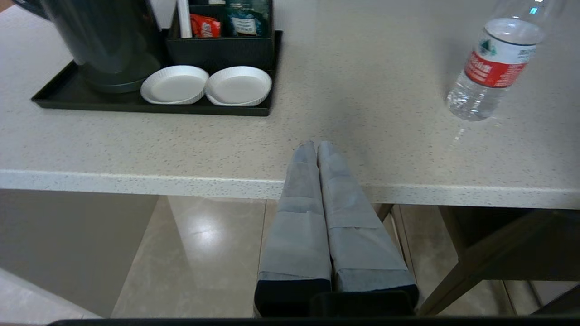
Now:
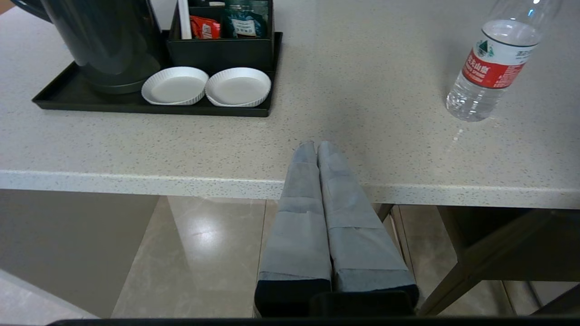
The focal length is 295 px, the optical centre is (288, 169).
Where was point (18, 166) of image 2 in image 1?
[17, 166]
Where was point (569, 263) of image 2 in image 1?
[571, 263]
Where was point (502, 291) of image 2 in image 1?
[502, 290]
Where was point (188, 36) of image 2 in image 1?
[188, 35]
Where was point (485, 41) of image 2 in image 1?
[487, 40]
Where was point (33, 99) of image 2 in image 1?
[32, 98]
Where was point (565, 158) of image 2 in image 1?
[567, 158]
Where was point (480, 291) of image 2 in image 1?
[481, 290]
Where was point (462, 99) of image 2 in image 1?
[463, 98]
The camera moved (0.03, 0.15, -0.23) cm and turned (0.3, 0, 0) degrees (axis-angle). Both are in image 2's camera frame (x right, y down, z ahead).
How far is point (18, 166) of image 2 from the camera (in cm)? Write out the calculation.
Match in image 1: (17, 166)
Lens distortion: small
With the camera's turn undone = (17, 166) rotated by (-0.3, 0, 0) degrees = (17, 168)
Shift in y = 168 − 166 = 2 px, too small to triangulate
Depth by eye ≈ 37.5 cm
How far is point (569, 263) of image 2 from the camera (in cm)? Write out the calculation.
Match in image 1: (571, 263)
Lens distortion: small
With the camera's turn undone = (571, 263) rotated by (-0.3, 0, 0) degrees = (571, 265)
Shift in x = 571 − 569 = 2 px, too small to triangulate
Depth by eye ≈ 51.3 cm
